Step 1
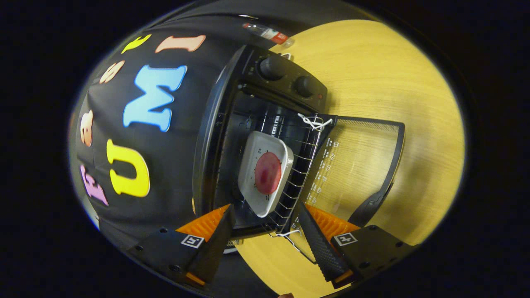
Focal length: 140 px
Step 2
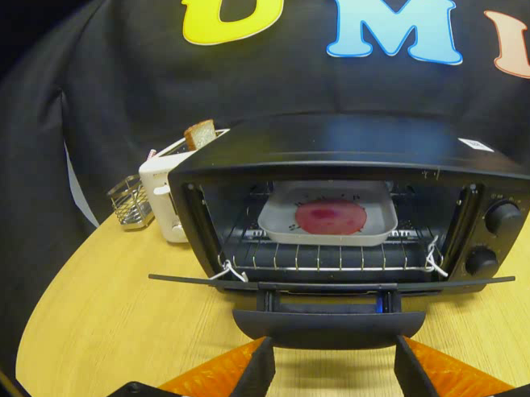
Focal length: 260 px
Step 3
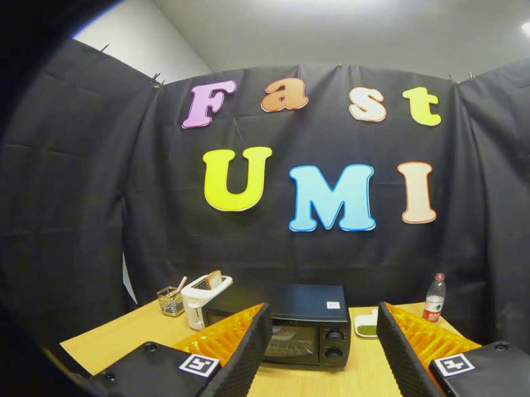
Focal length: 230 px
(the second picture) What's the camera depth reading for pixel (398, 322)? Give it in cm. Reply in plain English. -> It's 11.5 cm away.
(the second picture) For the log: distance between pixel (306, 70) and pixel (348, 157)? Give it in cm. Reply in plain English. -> It's about 56.1 cm.
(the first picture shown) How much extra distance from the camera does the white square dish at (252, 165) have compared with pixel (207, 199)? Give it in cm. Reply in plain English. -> Roughly 12.3 cm farther from the camera.
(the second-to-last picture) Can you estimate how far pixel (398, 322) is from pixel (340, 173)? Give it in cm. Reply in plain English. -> They're about 11.3 cm apart.
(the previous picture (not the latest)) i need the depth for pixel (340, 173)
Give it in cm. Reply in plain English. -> Around 16.8 cm.
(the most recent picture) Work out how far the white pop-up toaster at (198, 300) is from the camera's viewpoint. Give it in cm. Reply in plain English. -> About 61.1 cm from the camera.
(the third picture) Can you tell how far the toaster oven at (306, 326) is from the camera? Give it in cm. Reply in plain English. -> Depth: 40.6 cm.
